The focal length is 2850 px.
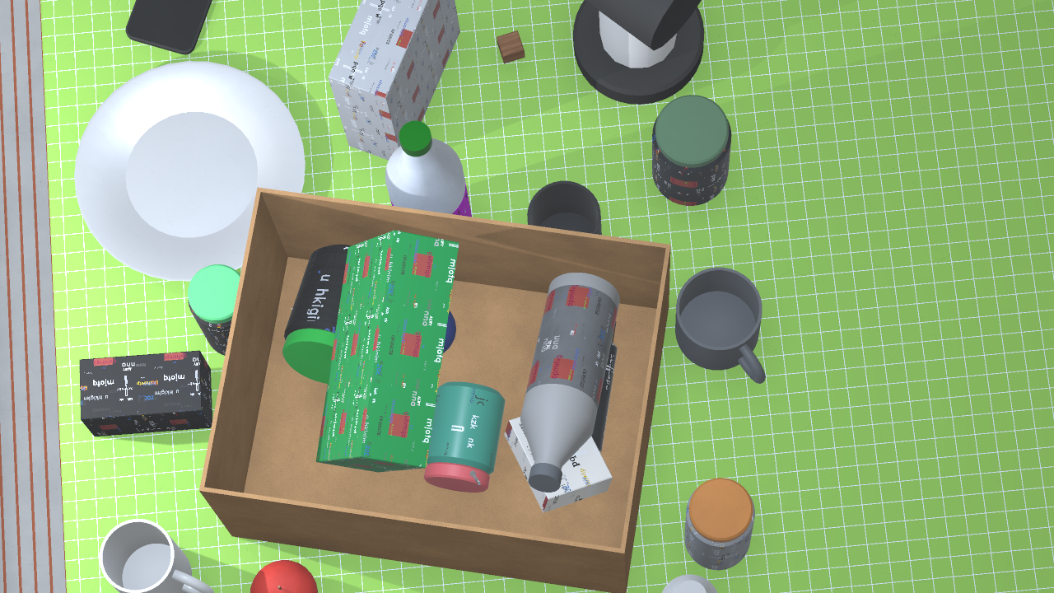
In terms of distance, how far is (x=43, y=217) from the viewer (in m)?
3.94

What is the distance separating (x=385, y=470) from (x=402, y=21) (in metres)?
0.45

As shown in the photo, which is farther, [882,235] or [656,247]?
[882,235]

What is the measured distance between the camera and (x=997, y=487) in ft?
9.34

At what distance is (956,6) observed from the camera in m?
2.99

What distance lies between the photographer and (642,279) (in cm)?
281.5

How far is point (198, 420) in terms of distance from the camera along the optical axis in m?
2.86

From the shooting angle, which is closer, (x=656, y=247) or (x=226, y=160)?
(x=656, y=247)

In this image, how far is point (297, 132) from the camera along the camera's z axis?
296.1 centimetres

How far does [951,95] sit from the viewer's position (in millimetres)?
2963

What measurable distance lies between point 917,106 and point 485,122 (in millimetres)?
450

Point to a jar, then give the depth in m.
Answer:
(719,524), 2.698 m

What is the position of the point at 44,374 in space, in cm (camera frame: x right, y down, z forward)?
(-65.5, 10.6, 387.4)

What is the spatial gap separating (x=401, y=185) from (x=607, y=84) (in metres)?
0.31

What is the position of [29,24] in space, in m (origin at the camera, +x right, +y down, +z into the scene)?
(-0.701, -0.383, 4.016)

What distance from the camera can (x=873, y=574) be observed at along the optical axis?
2.83 m

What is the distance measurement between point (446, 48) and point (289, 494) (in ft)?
1.62
